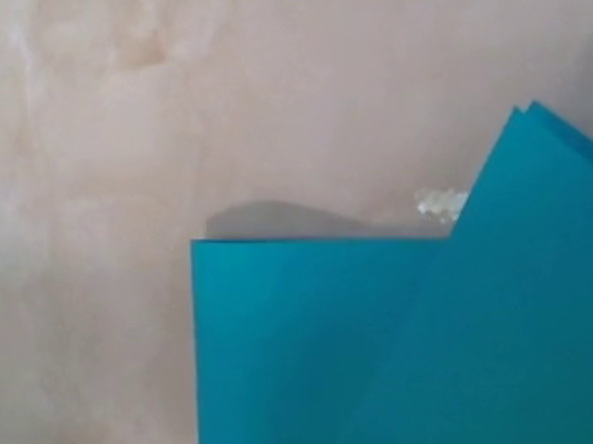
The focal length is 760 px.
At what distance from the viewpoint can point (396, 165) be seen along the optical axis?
0.090m

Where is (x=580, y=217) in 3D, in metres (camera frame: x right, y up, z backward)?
(0.028, 0.001, -0.072)

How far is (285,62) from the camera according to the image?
0.101m

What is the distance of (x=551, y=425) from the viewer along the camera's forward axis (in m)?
0.075

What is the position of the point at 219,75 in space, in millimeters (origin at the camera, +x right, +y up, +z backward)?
(-11, 21, -108)

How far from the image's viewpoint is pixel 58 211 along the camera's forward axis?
0.135 m

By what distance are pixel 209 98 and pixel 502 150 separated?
4.8 cm

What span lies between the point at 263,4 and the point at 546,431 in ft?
0.213

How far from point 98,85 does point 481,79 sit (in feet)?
0.223

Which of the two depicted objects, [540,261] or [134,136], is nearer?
[540,261]

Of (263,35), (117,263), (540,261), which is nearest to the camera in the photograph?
(540,261)

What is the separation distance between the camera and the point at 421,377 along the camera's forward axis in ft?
0.281

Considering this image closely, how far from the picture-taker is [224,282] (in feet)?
0.340

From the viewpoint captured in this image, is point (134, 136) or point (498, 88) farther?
point (134, 136)

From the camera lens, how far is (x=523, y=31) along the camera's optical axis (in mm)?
79

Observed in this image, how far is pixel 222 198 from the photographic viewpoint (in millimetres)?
109

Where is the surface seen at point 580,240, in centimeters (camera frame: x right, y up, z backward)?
(2.8, -0.2, -7.3)

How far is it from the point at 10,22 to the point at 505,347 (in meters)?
0.108

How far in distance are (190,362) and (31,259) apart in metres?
0.043

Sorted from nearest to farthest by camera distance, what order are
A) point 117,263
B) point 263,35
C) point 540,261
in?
1. point 540,261
2. point 263,35
3. point 117,263

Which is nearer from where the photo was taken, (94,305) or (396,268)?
(396,268)

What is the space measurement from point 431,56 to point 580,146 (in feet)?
0.071

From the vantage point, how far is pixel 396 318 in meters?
0.088
